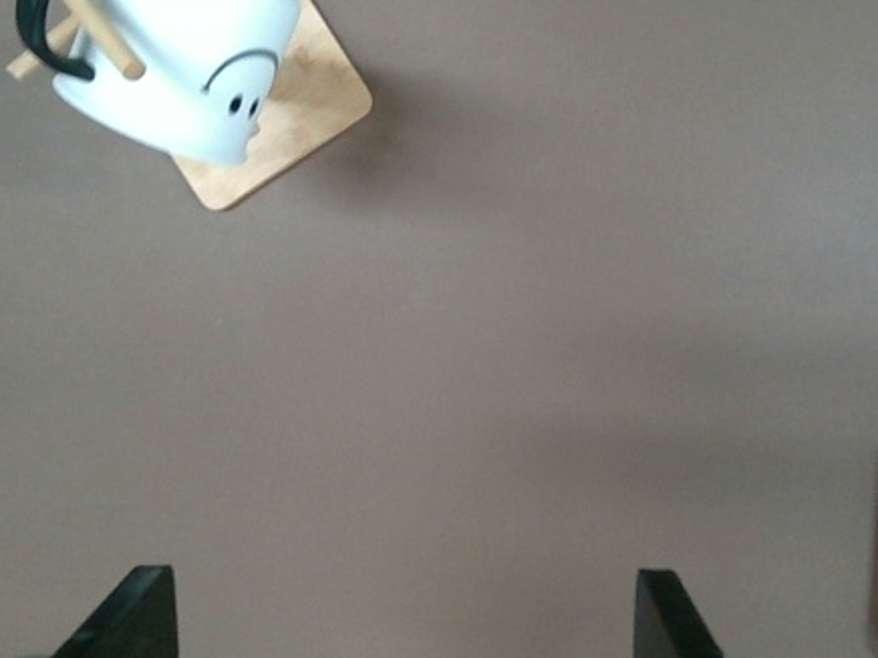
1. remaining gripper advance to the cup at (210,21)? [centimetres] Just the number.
18.0
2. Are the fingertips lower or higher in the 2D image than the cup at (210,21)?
lower
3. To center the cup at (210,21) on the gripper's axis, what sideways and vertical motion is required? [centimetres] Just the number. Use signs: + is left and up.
(9.4, 17.2)
